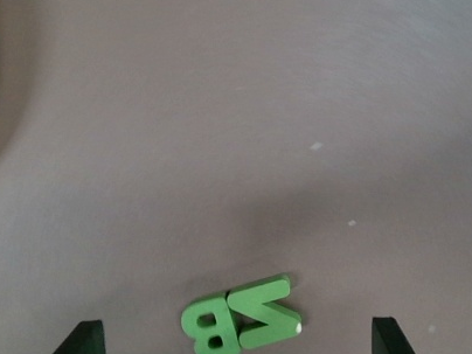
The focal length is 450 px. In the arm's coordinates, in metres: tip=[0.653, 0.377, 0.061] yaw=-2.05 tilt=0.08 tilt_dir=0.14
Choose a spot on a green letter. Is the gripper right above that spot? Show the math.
Green letter: pixel (279, 324)
Where the gripper would land: (250, 274)
Offset right in the picture ≈ 0.014 m
Offset up in the picture ≈ -0.022 m
Picture right, in the arm's axes = (cos(yaw), sin(yaw)) = (cos(-2.05), sin(-2.05)) = (-0.461, -0.887)
Picture up, in the arm's axes = (-sin(yaw), cos(yaw)) = (0.887, -0.461)
Move = offset right · picture right + offset up · picture up = 0.014 · (-0.461, -0.887) + (-0.022) · (0.887, -0.461) = (-0.026, -0.002) m
New position = tip + move = (0.653, 0.377) + (-0.026, -0.002) = (0.627, 0.375) m
Distance to move = √((-0.026)² + (-0.002)²) = 0.026 m
Lined up (within 0.02 m)? 0.026 ≥ 0.02, so no
